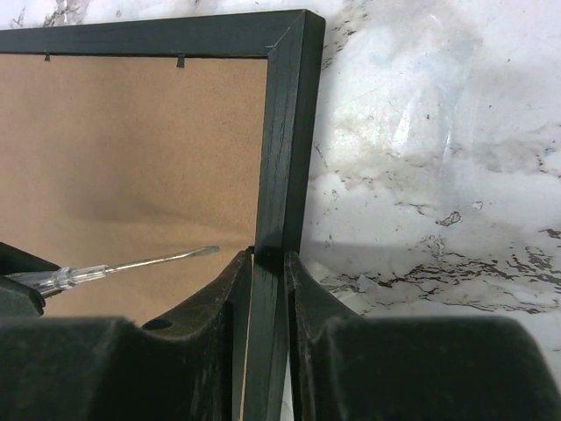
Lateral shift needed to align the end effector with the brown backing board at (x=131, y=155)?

8.3 centimetres to the left

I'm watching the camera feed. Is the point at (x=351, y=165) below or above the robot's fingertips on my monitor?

above

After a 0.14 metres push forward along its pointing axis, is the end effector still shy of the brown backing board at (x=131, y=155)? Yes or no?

no

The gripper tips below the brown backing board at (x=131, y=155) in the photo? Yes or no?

yes

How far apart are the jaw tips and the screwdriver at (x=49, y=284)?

10.1 centimetres

